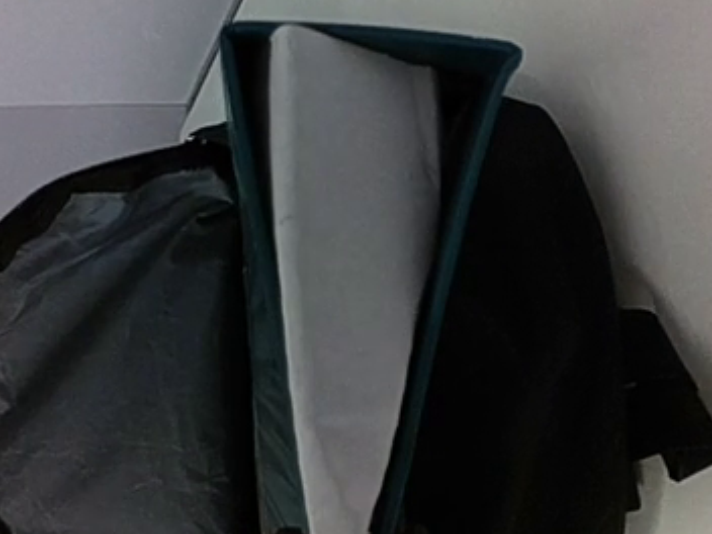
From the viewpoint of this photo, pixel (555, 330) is 20.5 centimeters away.
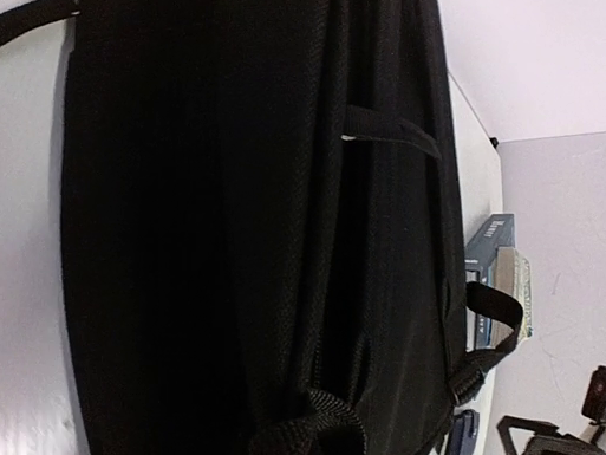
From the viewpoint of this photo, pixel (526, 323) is 56.7 centimeters away.
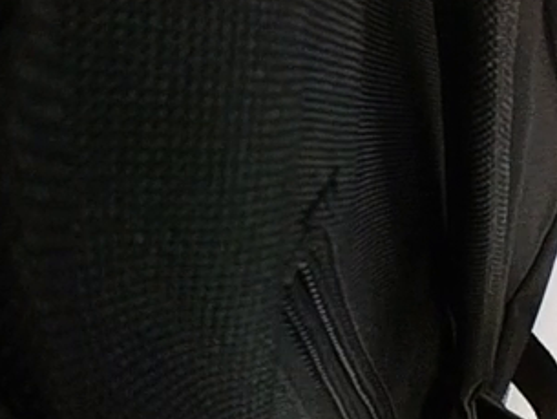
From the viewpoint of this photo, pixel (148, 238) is 6.1 centimeters away.
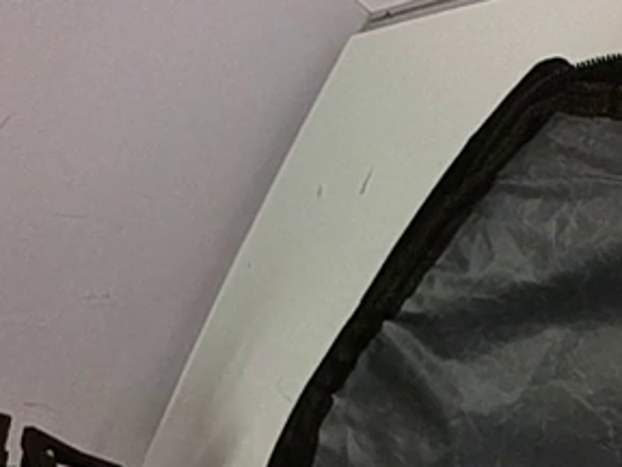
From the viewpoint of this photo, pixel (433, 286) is 26.3 centimeters away.
